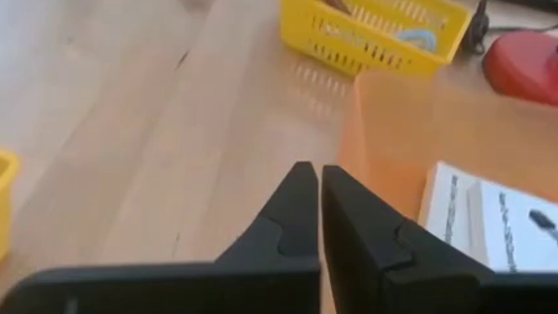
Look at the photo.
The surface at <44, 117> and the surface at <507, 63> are 39.2 centimeters apart.
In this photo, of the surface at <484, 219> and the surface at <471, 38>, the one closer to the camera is the surface at <484, 219>.
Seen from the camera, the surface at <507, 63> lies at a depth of 39.4 centimeters.
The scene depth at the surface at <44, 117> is 27.1 centimeters.
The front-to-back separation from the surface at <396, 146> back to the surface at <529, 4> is 26.1 centimeters.
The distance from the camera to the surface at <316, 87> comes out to 35.0 centimeters.
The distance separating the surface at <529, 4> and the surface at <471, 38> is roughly 21.1 centimeters.
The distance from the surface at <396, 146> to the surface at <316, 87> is 9.0 centimeters.
